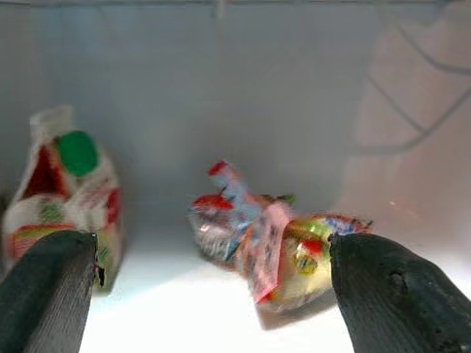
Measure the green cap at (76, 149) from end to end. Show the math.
Actual size: about 3.0 cm
Endpoints: (68, 132), (88, 172)
Apparent size = sqrt((88 - 68)^2 + (172 - 132)^2) = 45 px
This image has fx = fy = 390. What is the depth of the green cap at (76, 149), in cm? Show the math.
Distance = focal length * actual size / apparent size = 390 * 3.0 / 45 = 26.0 cm
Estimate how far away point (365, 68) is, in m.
0.328
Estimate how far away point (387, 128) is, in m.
0.353
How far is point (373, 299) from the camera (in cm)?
7.8
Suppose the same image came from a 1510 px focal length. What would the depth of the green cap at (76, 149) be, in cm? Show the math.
Distance = focal length * actual size / apparent size = 1510 * 3.0 / 45 = 100.7 cm
